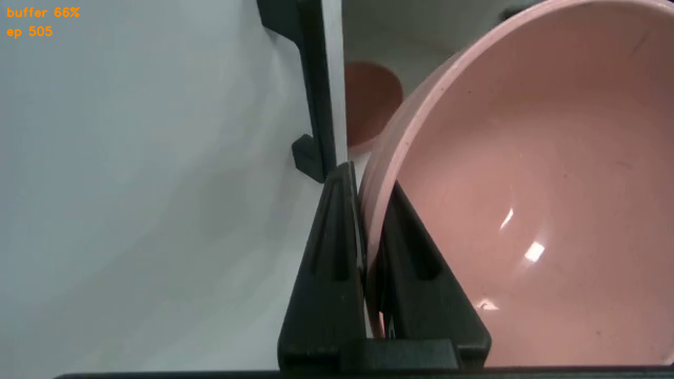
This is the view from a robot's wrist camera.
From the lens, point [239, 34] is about 0.118 meters away.
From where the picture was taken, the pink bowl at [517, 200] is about 0.156 meters away.
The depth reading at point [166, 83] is 0.107 meters.
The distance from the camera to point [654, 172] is 0.136 meters.
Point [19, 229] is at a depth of 0.097 meters.
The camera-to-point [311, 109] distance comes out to 0.146 meters.
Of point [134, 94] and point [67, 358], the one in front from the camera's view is point [134, 94].
